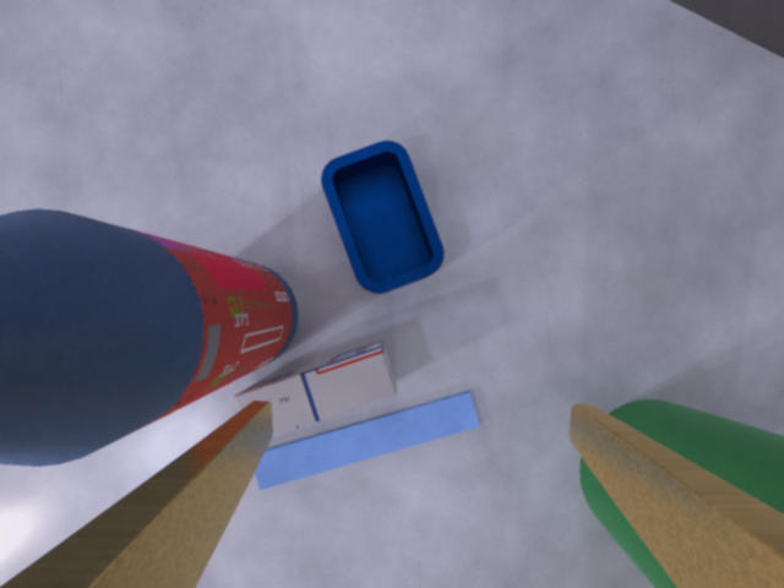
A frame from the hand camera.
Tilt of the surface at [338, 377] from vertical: 90 degrees
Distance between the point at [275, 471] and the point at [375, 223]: 0.15 meters
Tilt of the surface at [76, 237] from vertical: 27 degrees
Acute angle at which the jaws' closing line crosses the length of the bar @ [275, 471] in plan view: 17 degrees
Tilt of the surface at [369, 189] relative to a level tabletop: 0 degrees
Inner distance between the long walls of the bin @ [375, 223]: 0.04 meters
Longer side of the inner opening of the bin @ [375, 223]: 0.06 meters
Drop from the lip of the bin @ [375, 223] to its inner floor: 0.02 meters
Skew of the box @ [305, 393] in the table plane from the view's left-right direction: 19 degrees
